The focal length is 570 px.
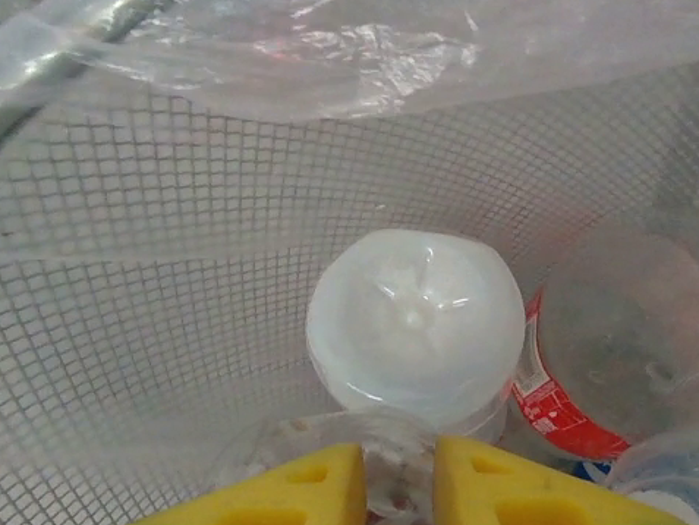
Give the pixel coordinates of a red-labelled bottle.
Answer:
(613, 355)

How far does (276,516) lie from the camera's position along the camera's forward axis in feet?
0.237

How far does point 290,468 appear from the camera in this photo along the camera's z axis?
8.2cm

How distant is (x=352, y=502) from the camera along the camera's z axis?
0.247ft

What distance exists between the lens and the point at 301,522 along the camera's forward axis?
70 mm

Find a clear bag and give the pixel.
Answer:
(409, 21)

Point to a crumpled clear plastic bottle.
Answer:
(397,511)
